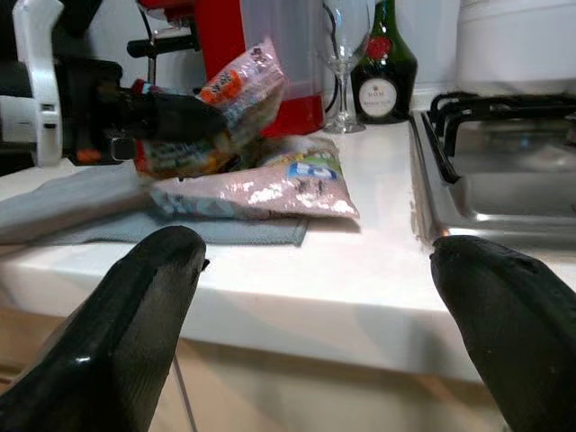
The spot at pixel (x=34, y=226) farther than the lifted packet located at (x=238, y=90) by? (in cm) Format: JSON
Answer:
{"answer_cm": 3.4}
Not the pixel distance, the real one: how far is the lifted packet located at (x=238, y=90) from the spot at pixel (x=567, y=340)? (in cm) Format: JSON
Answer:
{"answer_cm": 20.3}
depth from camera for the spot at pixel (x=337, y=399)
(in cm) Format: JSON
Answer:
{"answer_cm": 19.3}
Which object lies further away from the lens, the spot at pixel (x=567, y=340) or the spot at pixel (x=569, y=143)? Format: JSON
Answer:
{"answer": "spot at pixel (x=569, y=143)"}
